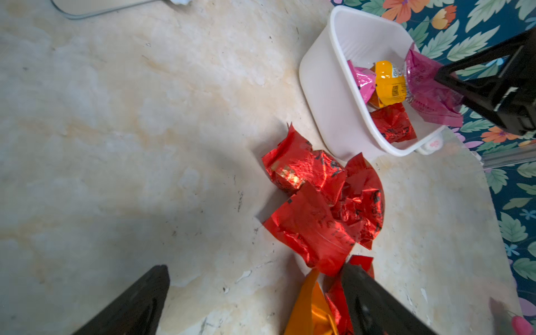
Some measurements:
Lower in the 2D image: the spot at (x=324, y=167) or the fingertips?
The fingertips
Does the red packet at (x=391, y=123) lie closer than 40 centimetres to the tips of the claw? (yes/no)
Yes
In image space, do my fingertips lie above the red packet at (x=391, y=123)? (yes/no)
No
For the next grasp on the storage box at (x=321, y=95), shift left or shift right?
Right
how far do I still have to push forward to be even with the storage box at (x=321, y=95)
16.2 centimetres
